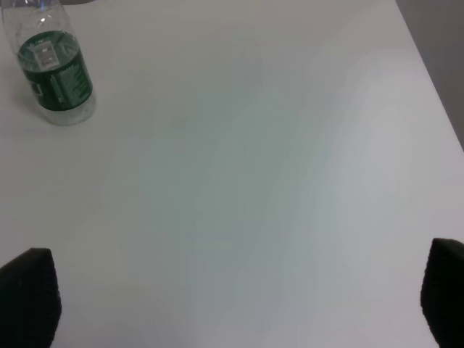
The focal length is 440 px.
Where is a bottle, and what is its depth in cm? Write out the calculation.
Pixel: (54, 72)
Opposite edges: (21, 68), (79, 46)
Span in pixels = sqrt((79 - 21)^2 + (68 - 46)^2) = 62 px
Physical span ≈ 5.2 cm
Distance = focal length * physical span / span in pixels = 440 * 5.2 / 62 = 36.9 cm
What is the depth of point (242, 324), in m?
0.336
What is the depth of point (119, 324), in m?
0.329
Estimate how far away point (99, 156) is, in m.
0.427
